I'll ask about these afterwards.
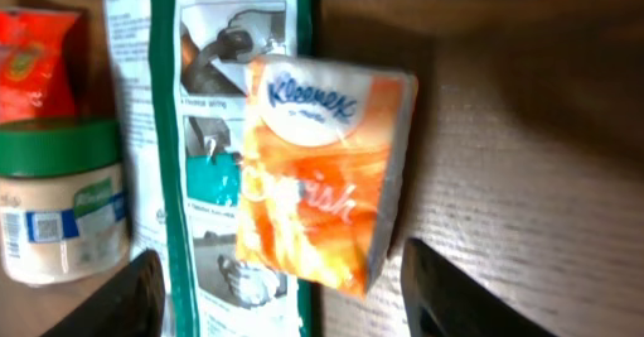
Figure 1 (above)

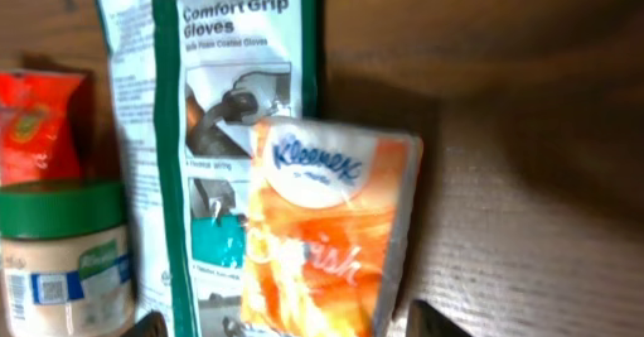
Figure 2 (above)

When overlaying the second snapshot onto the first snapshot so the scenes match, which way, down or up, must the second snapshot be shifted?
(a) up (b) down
(a)
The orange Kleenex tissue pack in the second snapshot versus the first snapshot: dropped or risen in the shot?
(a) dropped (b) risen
(a)
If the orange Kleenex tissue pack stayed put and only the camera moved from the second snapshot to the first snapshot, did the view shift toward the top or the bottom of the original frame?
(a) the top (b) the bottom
(b)
